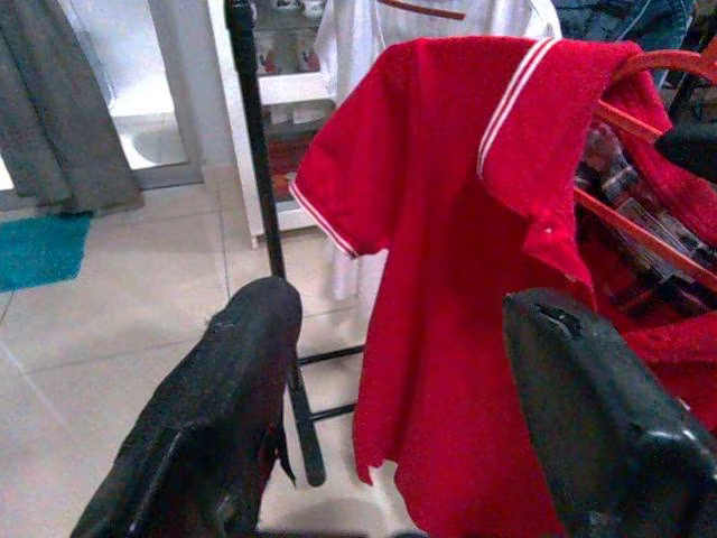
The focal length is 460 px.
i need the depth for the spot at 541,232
24.3 cm
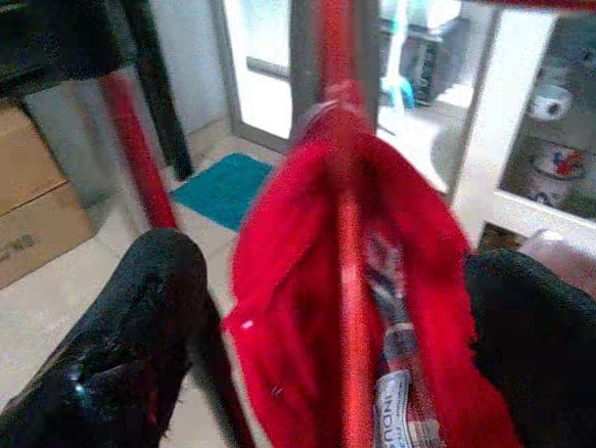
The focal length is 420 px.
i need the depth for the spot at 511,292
8.3 cm
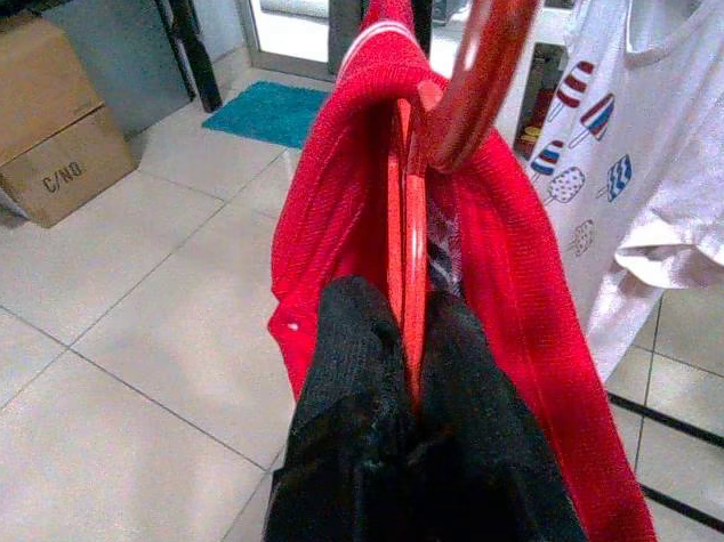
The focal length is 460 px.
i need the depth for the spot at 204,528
73.3 cm
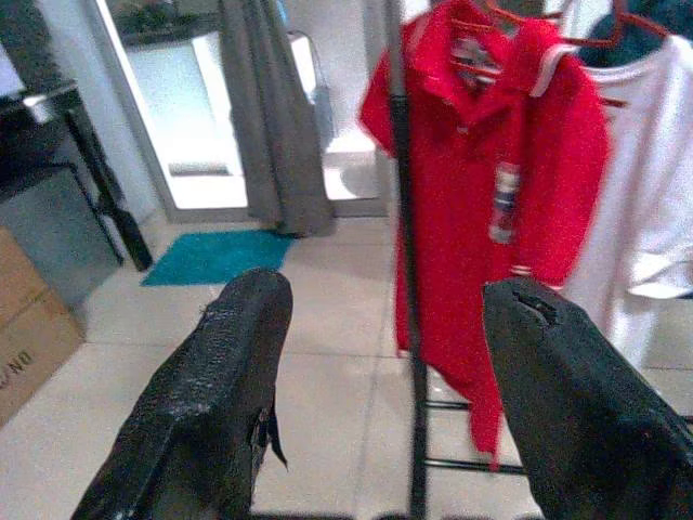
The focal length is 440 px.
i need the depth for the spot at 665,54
41.0 cm
